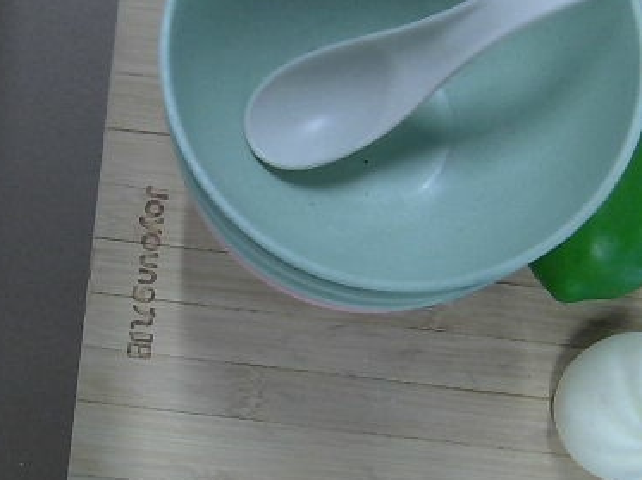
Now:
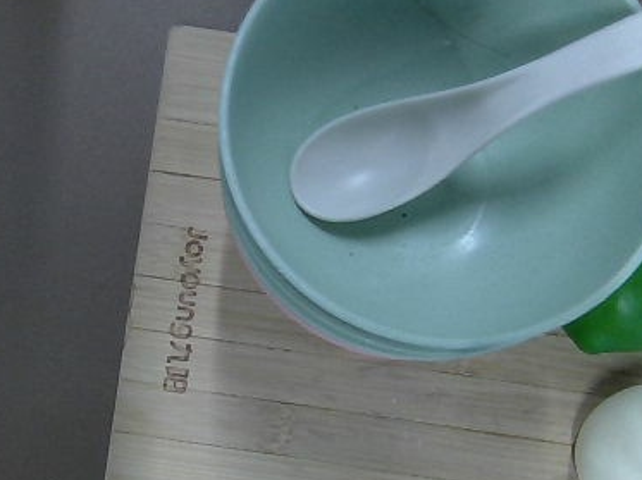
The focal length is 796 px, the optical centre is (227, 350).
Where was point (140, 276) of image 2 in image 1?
[99, 238]
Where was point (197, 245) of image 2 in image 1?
[157, 204]
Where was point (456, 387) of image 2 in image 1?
[430, 344]
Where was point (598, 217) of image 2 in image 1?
[565, 153]
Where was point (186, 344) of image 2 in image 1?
[149, 308]
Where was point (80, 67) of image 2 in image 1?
[30, 25]
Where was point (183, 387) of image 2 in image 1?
[147, 353]
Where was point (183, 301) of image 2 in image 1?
[144, 264]
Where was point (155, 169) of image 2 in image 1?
[111, 127]
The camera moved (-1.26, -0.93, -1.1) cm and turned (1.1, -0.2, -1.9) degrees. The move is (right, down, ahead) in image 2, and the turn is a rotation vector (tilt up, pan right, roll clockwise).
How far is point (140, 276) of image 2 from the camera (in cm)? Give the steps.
In image 1: (99, 238)
Lens distortion: small
With the camera's turn undone = (99, 238) rotated by (-1.1, 0.2, 1.9) degrees = (106, 249)
Parallax in x = 106 - 140 = -34 px
Pixels from centre = 106 - 227 = -121 px
Depth = (focal length · move right - pixels from centre · move ahead) / parallax = (796 · (-1.26) - (-121) · (-1.1)) / (-34) = (-1002.96 - 133.1) / (-34) = -1136.06 / (-34) = 33.4 cm
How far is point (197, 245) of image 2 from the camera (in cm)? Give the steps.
In image 1: (157, 204)
Lens distortion: small
With the camera's turn undone = (157, 204) rotated by (-1.1, 0.2, 1.9) degrees = (165, 218)
Parallax in x = 165 - 197 = -32 px
Pixels from centre = 165 - 227 = -62 px
Depth = (focal length · move right - pixels from centre · move ahead) / parallax = (796 · (-1.26) - (-62) · (-1.1)) / (-32) = (-1002.96 - 68.2) / (-32) = -1071.16 / (-32) = 33.5 cm
